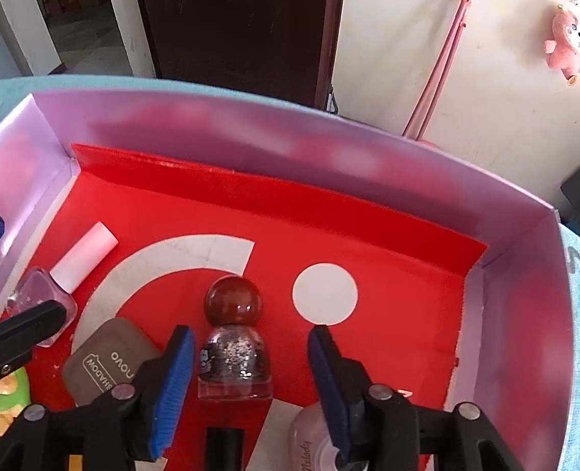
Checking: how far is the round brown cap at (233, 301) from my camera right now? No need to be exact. 13 centimetres
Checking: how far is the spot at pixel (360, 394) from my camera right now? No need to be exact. 8 centimetres
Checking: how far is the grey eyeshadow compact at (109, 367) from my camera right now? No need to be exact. 11 centimetres
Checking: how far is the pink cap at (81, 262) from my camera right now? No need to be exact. 14 centimetres
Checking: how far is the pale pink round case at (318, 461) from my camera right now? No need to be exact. 9 centimetres
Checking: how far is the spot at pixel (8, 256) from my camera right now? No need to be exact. 15 centimetres
